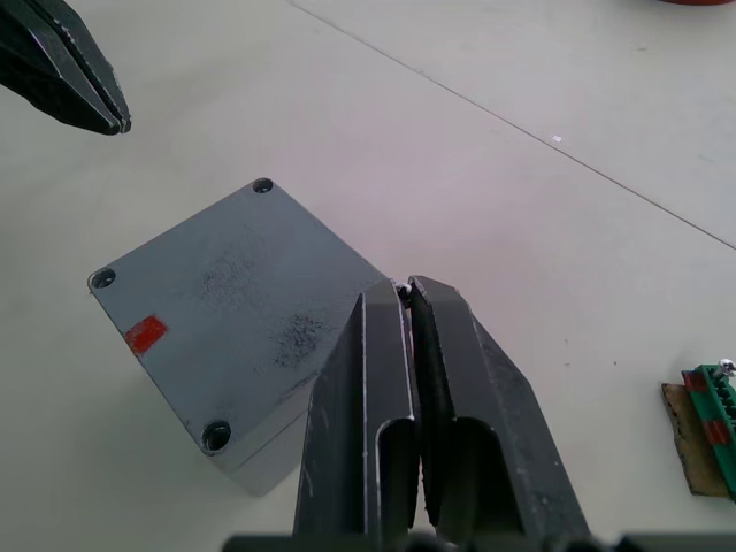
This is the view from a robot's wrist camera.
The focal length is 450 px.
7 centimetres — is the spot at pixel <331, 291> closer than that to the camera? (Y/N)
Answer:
N
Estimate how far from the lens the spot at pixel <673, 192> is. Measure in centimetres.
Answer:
About 23.8 centimetres.
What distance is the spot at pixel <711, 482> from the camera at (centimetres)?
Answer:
Its depth is about 15.4 centimetres.
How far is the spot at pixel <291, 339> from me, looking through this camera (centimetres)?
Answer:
12.6 centimetres from the camera.
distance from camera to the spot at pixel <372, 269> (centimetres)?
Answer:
I'd say 13.9 centimetres.
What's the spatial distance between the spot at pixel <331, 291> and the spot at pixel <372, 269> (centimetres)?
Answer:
~1.4 centimetres
